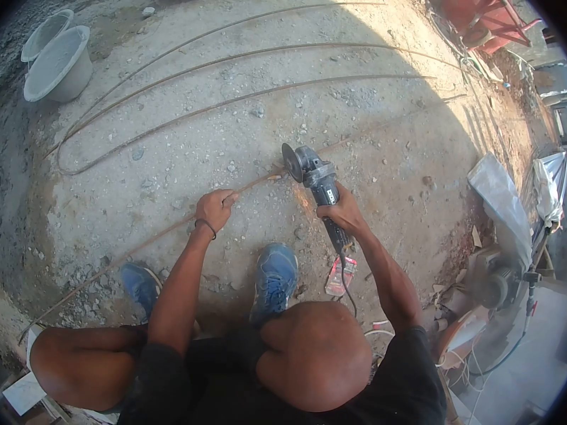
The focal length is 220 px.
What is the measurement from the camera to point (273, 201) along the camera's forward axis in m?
0.566

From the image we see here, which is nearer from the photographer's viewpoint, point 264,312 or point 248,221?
point 264,312

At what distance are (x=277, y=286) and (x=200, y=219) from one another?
0.236m

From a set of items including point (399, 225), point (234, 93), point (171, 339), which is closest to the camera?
point (171, 339)

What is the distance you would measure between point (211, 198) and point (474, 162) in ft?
3.879

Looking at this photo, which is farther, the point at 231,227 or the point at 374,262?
the point at 231,227

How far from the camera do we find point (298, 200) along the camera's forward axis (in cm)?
58.5

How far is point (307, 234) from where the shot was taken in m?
0.598

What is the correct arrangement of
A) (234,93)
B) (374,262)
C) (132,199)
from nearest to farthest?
(374,262) → (132,199) → (234,93)

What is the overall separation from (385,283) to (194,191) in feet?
1.600

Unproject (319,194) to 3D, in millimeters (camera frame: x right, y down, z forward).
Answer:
(79, -40, 475)

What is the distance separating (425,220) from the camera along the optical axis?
26.90 inches

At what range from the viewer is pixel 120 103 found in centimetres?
41.7

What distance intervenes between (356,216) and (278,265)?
0.212 m

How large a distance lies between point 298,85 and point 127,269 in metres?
0.700

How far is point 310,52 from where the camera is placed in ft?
1.836

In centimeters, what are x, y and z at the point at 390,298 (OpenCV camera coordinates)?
(21.2, 16.8, 36.8)

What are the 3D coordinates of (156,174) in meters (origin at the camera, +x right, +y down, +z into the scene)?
(-0.318, -0.098, 0.473)

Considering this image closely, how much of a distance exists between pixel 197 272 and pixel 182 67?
1.779ft

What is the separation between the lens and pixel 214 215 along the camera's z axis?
0.446m

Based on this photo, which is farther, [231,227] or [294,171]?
[231,227]

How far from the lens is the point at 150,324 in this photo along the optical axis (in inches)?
10.24

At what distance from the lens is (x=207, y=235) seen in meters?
0.433
